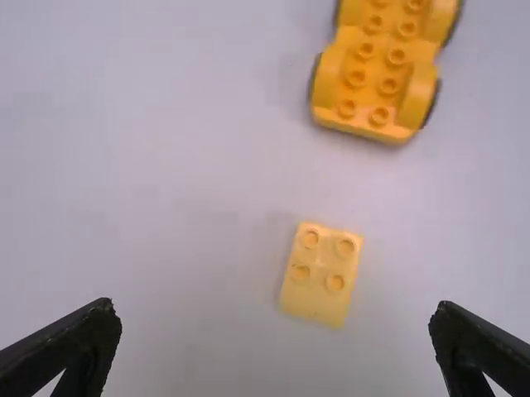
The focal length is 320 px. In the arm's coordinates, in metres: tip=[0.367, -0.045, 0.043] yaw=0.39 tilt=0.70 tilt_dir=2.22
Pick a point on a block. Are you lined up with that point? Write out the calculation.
Block: at (320, 274)
Where the gripper would land if it went straight down: (300, 301)
Gap right in the image ≈ 0.011 m
Gap up in the image ≈ 0.013 m
Image right, in the arm's axes = (cos(yaw), sin(yaw)) = (cos(0.39), sin(0.39)) = (0.925, 0.380)
Image up, in the arm's axes = (-sin(yaw), cos(yaw)) = (-0.380, 0.925)
Move = gap right * image right + gap up * image up = 0.011 * (0.925, 0.380) + 0.013 * (-0.380, 0.925) = (0.005, 0.016) m
Target = tip + move = (0.367, -0.045) + (0.005, 0.016) = (0.372, -0.029) m
Length of the move = sqrt(0.005^2 + 0.016^2) = 0.017 m
Lined up (within 0.02 m)? 0.017 < 0.02, so yes
